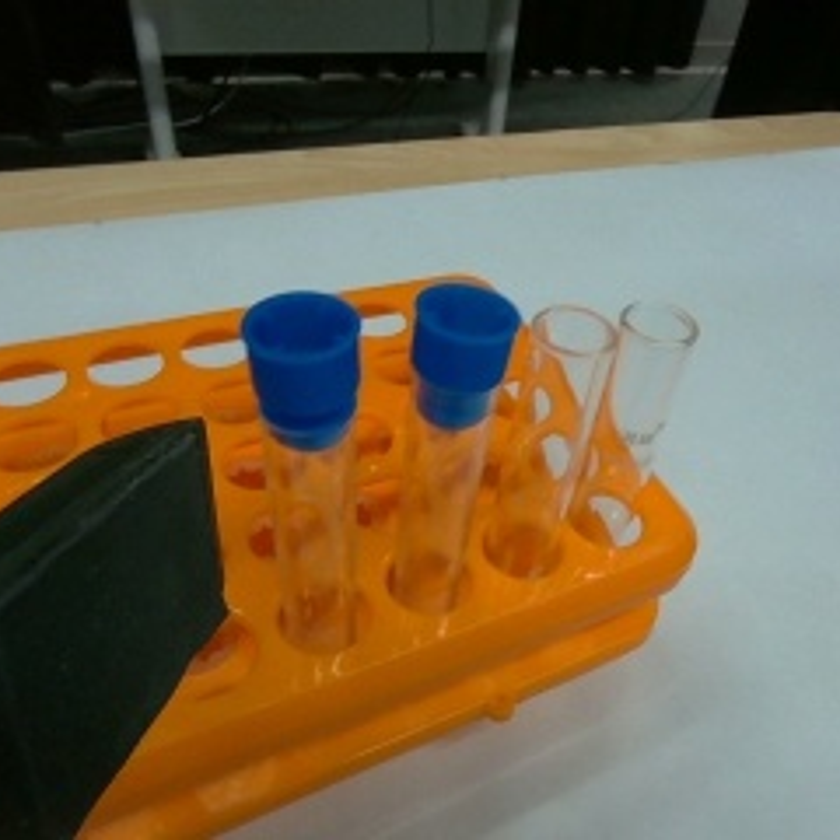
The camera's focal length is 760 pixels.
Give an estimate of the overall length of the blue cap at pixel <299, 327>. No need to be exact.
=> Roughly 2 cm.
